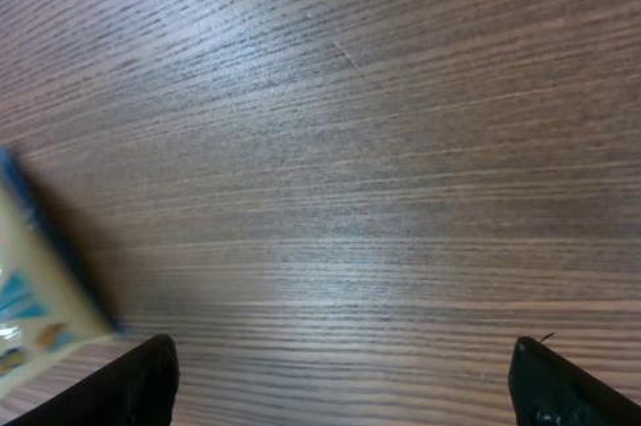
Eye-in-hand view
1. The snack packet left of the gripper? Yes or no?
Yes
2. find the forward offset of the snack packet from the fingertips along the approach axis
Around 12.6 cm
